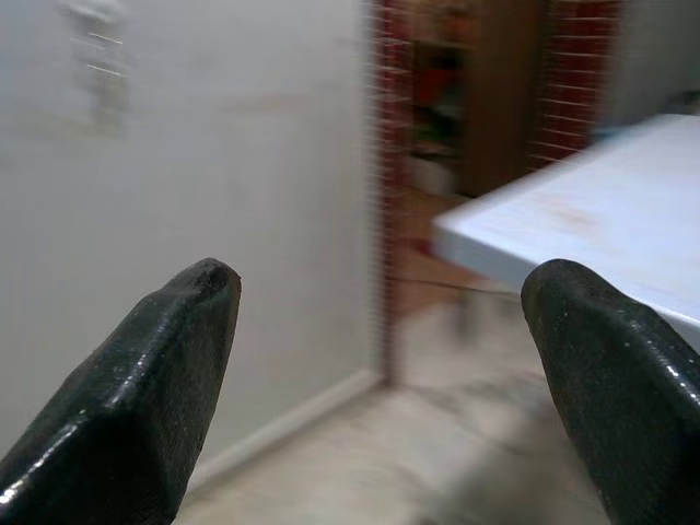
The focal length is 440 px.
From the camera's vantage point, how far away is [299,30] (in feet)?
2.560

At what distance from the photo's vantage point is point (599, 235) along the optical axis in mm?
489

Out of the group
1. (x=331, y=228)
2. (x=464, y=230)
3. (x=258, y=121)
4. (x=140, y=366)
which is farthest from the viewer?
(x=331, y=228)

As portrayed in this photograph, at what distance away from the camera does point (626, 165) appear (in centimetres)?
78.1

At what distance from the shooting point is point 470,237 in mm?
494

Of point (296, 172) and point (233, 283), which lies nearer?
point (233, 283)

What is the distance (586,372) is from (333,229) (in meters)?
0.867

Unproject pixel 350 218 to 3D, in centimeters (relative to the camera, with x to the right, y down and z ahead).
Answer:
(0.4, -8.5, 95.4)

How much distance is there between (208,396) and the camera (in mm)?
83

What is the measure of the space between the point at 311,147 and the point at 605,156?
54.9 centimetres

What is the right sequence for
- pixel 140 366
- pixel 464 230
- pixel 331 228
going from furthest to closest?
pixel 331 228, pixel 464 230, pixel 140 366

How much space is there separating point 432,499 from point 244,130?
846 millimetres

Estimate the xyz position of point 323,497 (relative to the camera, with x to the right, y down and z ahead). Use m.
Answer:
(-0.056, 0.525, 0.969)

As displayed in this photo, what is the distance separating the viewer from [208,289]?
0.272ft

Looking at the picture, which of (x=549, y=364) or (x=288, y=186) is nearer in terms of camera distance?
(x=549, y=364)

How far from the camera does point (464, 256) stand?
505 mm

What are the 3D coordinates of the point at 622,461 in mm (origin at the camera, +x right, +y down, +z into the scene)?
(42, 31, 68)

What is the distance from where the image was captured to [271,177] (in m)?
0.825

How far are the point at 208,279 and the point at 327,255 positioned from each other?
0.866 meters

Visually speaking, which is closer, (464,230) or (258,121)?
(464,230)

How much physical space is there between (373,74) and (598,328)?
34.42 inches

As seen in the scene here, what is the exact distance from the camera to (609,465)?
0.071 m
